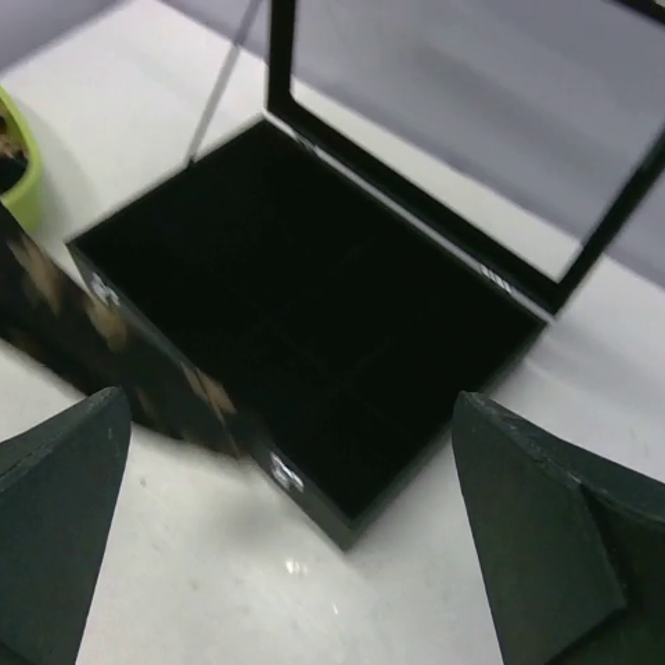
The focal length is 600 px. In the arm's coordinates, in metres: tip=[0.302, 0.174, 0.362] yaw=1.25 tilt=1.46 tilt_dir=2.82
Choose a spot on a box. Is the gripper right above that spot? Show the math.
Box: pixel (315, 319)
Going straight down, the gripper lands at: (289, 623)
Offset right in the picture ≈ 0.018 m
Offset up in the picture ≈ 0.227 m
Picture right, in the arm's axes = (cos(yaw), sin(yaw)) = (cos(1.25), sin(1.25)) = (0.315, 0.949)
Picture up, in the arm's axes = (-sin(yaw), cos(yaw)) = (-0.949, 0.315)
Move = offset right × picture right + offset up × picture up = 0.018 × (0.315, 0.949) + 0.227 × (-0.949, 0.315) = (-0.210, 0.089) m
Target = tip + move = (0.302, 0.174) + (-0.210, 0.089) = (0.092, 0.263) m
Length of the move = √((-0.210)² + 0.089²) = 0.228 m
Lined up (within 0.02 m)? 0.228 ≥ 0.02, so no
